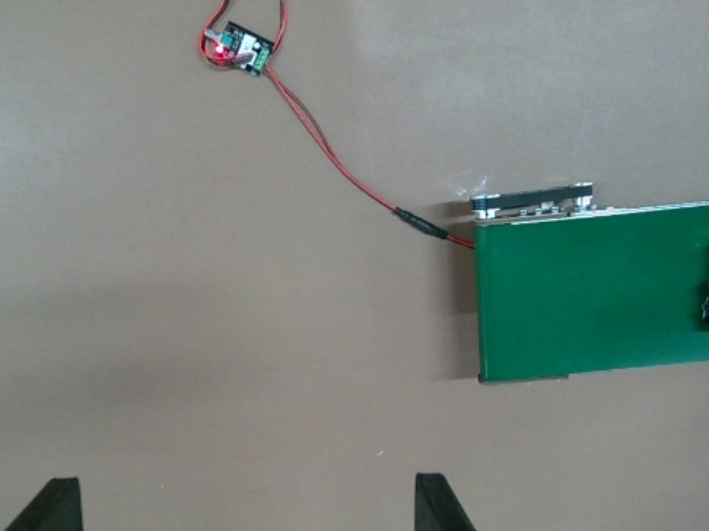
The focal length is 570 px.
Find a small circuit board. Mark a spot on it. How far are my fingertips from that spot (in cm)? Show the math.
Where the fingertips would meet: at (252, 488), depth ≈ 16.4 cm
Small circuit board: at (242, 43), depth ≈ 53.9 cm
Ahead = object depth − fingertip depth = 53.9 − 16.4 = 37.5 cm
Right of the fingertips ≈ -3.2 cm
Down from the fingertips ≈ -28.4 cm
Total distance = √(ahead² + right² + down²) = √(37.5² + (-3.2)² + (-28.4)²) = 47.1 cm
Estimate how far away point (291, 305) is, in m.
0.597
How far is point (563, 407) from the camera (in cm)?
61.1
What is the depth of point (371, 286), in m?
0.591
